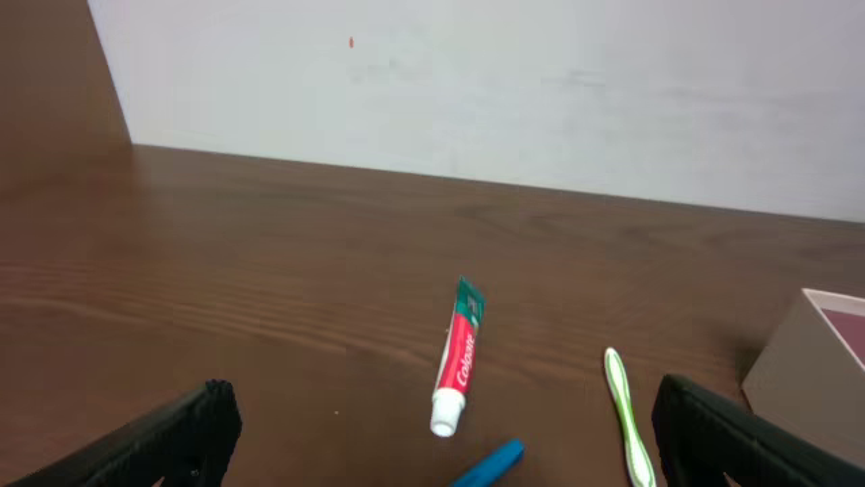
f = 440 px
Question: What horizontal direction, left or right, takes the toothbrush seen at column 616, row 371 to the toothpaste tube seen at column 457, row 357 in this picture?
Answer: left

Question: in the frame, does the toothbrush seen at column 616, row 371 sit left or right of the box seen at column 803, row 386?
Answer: left

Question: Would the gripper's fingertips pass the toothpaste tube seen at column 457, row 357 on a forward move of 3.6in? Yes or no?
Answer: no

